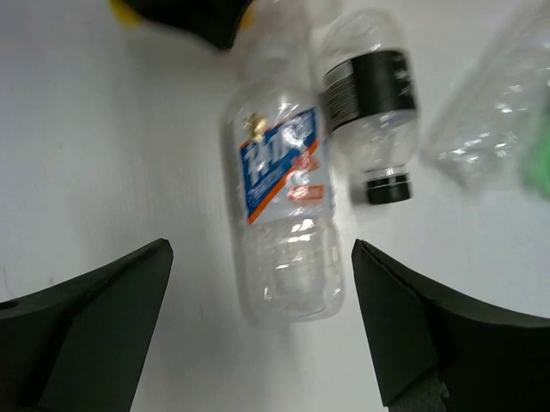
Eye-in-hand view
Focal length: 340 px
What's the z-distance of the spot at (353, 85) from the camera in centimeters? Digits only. 23
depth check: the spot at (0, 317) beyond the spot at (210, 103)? no
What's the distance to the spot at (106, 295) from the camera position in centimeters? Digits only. 9
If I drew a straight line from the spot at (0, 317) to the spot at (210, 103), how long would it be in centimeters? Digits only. 23
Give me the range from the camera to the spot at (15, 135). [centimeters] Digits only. 26
